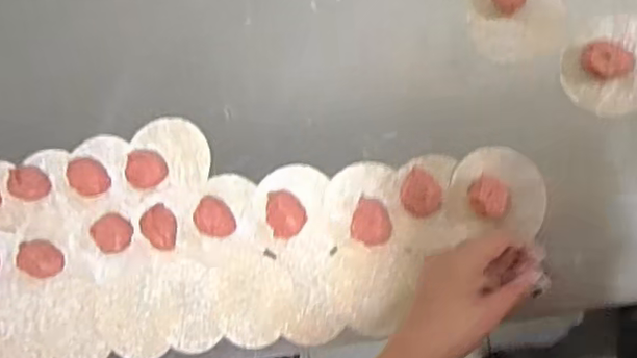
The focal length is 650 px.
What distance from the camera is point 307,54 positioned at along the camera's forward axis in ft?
1.98

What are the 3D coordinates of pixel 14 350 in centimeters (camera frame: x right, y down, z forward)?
(-28.7, 16.8, 69.9)

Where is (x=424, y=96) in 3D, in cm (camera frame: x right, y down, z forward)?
(9.4, -7.2, 56.3)

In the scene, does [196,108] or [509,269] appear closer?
[509,269]

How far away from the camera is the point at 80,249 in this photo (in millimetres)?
678

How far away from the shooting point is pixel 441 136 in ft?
1.83

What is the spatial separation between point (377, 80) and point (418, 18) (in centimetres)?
6.5

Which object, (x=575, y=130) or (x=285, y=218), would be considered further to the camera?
(x=285, y=218)

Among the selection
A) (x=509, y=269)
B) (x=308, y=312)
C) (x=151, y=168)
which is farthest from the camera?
(x=151, y=168)

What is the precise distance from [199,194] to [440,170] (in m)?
0.23

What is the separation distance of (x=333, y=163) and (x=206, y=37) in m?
0.17

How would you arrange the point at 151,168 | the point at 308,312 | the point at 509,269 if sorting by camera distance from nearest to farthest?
the point at 509,269, the point at 308,312, the point at 151,168

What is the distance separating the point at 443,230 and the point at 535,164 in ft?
0.32

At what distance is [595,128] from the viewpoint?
51.0 cm

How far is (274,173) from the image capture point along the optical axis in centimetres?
61.5

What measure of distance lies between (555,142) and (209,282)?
0.34m

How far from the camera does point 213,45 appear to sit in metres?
0.64

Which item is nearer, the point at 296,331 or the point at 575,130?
the point at 575,130

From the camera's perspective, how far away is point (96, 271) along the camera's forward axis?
0.67 meters

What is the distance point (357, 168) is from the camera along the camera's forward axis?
57.9 centimetres

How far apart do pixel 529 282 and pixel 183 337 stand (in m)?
0.33

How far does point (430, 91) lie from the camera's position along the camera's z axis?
1.842ft

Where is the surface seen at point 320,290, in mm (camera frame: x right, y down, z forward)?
(5, 100, 590)
